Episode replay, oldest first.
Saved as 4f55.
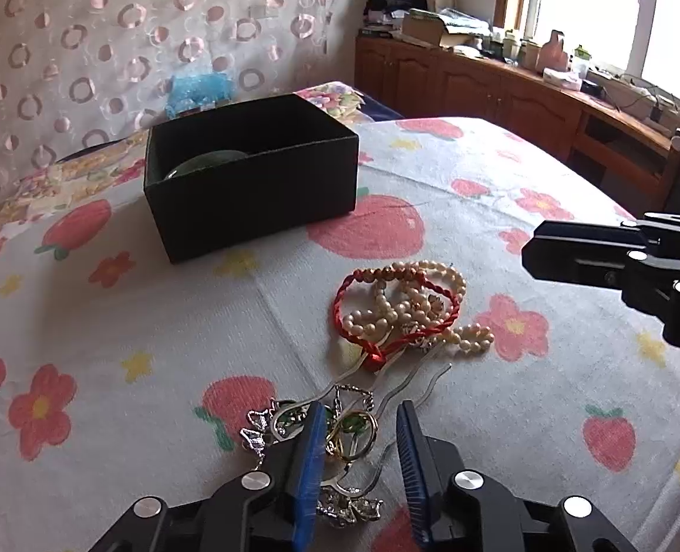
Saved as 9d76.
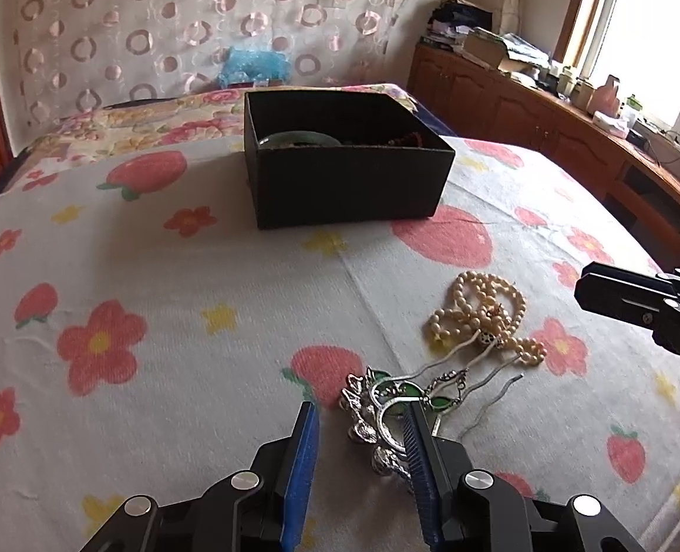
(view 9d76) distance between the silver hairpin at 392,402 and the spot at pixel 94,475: 13 centimeters
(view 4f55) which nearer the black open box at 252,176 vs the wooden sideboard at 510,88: The black open box
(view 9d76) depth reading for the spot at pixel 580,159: 114 centimeters
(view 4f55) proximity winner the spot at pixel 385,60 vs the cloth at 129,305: The cloth at 129,305
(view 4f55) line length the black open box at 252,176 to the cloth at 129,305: 10 centimeters
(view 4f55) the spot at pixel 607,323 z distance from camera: 18 centimeters
